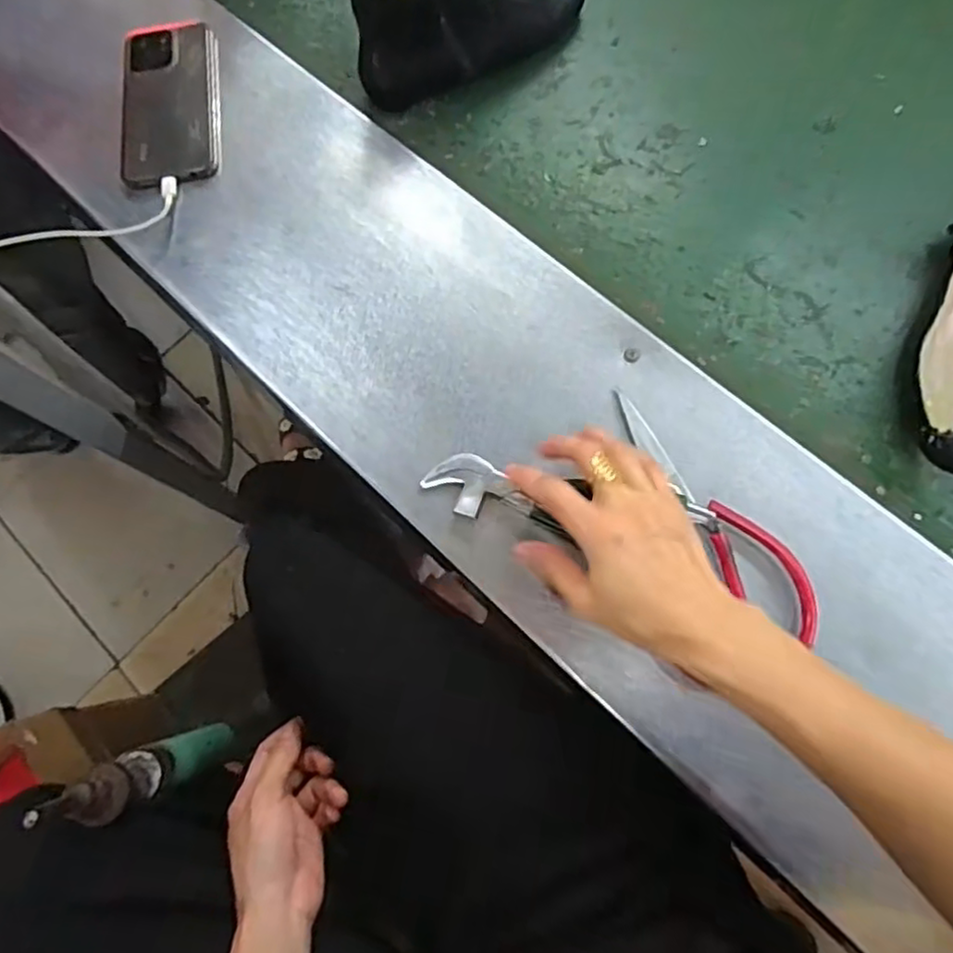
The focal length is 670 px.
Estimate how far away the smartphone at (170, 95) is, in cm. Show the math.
Edge pixels: (159, 26), (159, 186)
Physical size across the view ≈ 14.5 cm
Size in pixels = 186 − 26 = 160 px
Distance = focal length × physical size ÷ size in pixels = 670 × 14.5 ÷ 160 = 60.7 cm
